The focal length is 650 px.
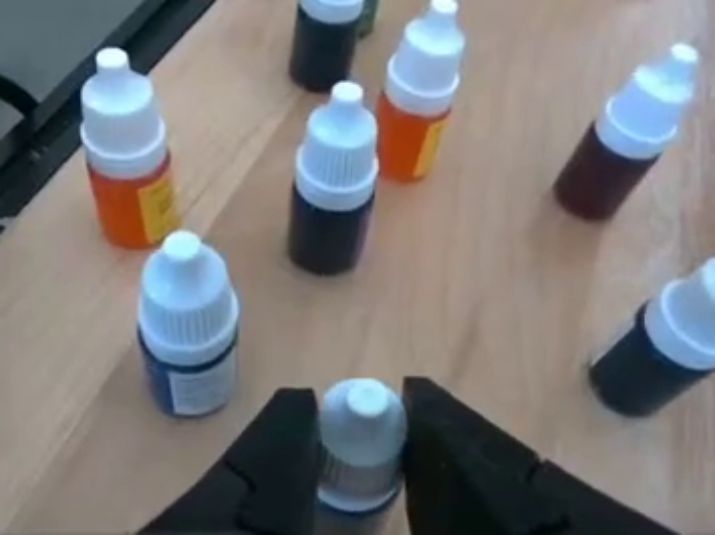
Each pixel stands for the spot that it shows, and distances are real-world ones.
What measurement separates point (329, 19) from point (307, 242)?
67mm

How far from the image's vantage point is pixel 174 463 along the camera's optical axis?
0.414ft

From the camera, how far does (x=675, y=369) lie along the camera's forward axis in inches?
5.33

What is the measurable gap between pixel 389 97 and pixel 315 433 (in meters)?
0.102

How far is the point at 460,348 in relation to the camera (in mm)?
153

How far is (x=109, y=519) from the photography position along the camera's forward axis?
0.386 ft

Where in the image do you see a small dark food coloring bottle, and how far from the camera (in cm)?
(355, 469), 9.4 cm

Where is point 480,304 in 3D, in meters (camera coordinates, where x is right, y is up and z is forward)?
(0.029, -0.009, 0.162)

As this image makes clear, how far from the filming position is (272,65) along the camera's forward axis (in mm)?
202

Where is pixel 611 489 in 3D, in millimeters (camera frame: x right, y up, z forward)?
(53, -47, 140)

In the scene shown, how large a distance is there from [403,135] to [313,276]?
1.71 inches

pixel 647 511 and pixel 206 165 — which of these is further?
pixel 206 165

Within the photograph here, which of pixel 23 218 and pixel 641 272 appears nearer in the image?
pixel 23 218

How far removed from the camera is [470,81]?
21.2 cm

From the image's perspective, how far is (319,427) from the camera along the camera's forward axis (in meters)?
0.094

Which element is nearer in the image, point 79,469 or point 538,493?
point 538,493

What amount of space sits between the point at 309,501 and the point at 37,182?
0.427 ft

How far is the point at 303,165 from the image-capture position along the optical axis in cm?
13.7
